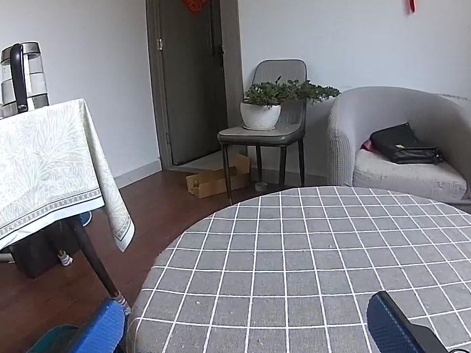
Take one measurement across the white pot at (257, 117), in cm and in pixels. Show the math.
True size ≈ 19.8 cm
Opposite edges: (241, 115), (278, 118)
Size in the image = √((278 − 241)² + (118 − 115)²) = 37 px
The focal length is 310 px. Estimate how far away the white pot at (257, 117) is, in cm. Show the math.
Depth = focal length × true size / size in the image = 310 × 19.8 / 37 = 165.9 cm
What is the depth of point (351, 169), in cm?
111.5
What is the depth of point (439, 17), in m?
1.14
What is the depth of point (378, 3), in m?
1.28
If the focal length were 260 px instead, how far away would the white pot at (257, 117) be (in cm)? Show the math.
Depth = focal length × true size / size in the image = 260 × 19.8 / 37 = 139.1 cm
